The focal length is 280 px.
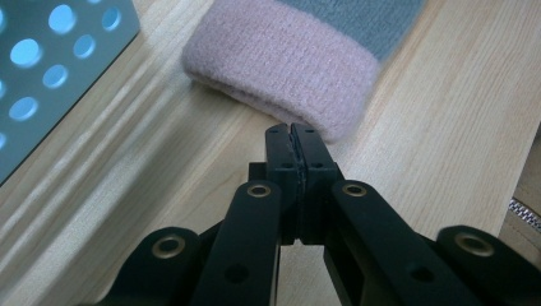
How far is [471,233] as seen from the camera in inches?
2.43

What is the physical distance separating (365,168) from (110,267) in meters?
0.118

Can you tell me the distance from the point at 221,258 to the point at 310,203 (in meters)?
0.036

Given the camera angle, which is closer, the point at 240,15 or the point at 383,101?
the point at 240,15

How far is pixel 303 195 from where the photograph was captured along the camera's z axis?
0.083 m

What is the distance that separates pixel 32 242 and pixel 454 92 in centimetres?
21.1

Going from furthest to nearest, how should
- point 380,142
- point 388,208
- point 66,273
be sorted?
point 380,142
point 66,273
point 388,208

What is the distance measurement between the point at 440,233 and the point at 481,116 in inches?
4.95

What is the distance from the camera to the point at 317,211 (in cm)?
8.4

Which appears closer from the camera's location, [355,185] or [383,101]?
[355,185]

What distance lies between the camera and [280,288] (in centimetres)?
11.6

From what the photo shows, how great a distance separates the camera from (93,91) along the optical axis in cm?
12.1

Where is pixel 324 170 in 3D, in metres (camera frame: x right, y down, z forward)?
(0.016, 0.005, 0.081)

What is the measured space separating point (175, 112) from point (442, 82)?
0.467ft

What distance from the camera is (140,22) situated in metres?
0.131

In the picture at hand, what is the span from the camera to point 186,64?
12.1cm

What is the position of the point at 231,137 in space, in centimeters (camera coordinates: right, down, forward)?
(-1.8, -0.7, 12.7)

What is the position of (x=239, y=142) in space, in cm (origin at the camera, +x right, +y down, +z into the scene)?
(-1.4, -0.5, 12.7)

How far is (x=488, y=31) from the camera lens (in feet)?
0.544

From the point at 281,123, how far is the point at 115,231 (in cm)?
8.5

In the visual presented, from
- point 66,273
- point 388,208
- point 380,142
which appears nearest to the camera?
point 388,208

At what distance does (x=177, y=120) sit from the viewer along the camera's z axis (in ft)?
0.409

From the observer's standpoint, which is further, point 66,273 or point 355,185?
point 66,273
